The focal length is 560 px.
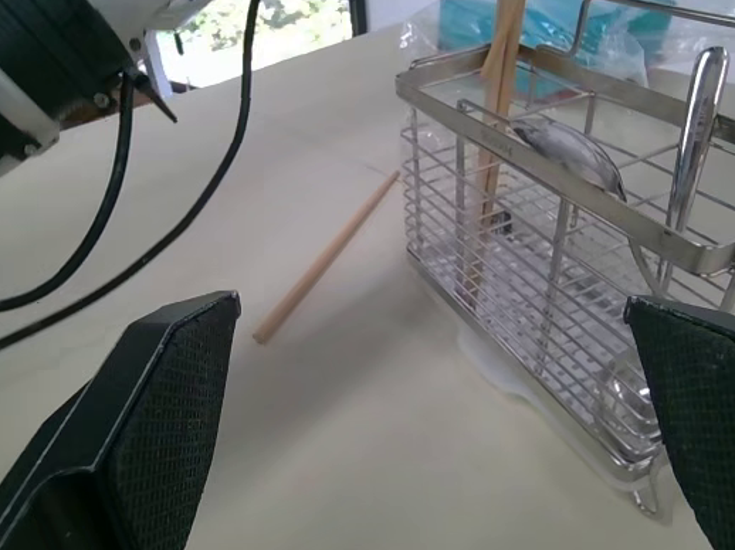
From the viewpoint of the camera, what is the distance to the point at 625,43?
0.57 m

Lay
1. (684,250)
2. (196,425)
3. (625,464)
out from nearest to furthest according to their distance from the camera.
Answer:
(196,425) → (684,250) → (625,464)

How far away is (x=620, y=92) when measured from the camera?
0.904ft

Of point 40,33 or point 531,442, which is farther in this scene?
point 531,442

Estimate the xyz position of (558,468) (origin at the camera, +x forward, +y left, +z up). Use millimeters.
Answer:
(259, -87, -88)

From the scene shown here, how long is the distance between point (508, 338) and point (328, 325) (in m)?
0.11

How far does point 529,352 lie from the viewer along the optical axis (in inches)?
12.00

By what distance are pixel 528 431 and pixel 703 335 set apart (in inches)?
8.27

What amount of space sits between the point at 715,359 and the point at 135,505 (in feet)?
0.25

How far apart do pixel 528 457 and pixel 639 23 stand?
0.54m

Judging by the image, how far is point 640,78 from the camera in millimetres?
538

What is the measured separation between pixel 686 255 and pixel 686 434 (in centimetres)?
12.0

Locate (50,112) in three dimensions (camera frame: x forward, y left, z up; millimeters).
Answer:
(204, 117, 60)

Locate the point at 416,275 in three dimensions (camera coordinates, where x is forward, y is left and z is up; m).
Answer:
(0.385, -0.033, 0.000)

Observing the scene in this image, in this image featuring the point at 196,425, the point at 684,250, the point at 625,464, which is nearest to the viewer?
the point at 196,425

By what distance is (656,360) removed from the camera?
0.309 feet

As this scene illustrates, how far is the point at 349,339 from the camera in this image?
0.34 m

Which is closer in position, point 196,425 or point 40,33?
point 196,425

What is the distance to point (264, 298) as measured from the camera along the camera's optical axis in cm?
37.5

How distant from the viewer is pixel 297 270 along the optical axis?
0.40m

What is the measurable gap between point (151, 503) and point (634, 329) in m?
0.08

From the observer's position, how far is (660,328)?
9.3 centimetres

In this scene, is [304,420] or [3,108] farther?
[304,420]
